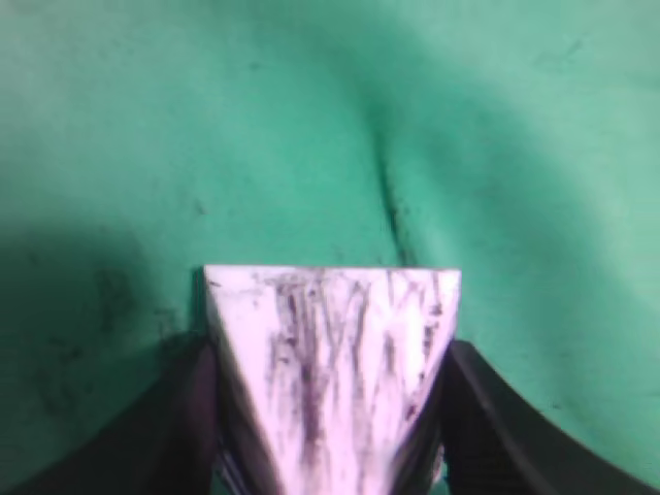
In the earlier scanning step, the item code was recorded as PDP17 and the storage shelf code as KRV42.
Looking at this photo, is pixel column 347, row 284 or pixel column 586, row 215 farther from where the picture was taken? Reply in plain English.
Pixel column 586, row 215 sits farther back.
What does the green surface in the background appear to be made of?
Fabric or a similar flexible sheet
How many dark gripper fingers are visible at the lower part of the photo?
Two fingers
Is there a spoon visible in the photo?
No, there is no spoon visible in the photo.
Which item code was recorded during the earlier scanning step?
The item code recorded was PDP17.
